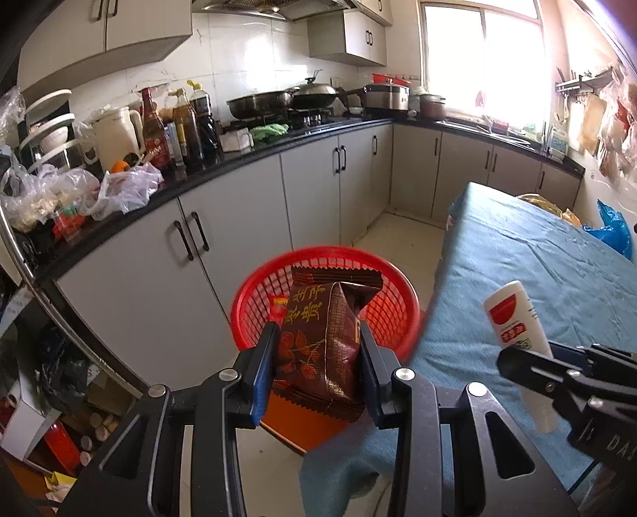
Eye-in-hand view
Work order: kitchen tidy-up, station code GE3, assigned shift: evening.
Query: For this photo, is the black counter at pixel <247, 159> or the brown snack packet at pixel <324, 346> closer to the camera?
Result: the brown snack packet
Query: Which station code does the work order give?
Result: GE3
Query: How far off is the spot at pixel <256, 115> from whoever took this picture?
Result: approx. 0.876m
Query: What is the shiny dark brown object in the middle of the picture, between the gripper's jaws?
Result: It is a sealed packet with a glossy wrapper.
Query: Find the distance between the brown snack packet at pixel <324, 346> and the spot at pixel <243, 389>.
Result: approx. 0.035m
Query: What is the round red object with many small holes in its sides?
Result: It is a red plastic basket.
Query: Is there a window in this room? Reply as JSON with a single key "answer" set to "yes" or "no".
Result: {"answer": "yes"}
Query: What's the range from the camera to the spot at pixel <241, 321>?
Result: approx. 0.257m
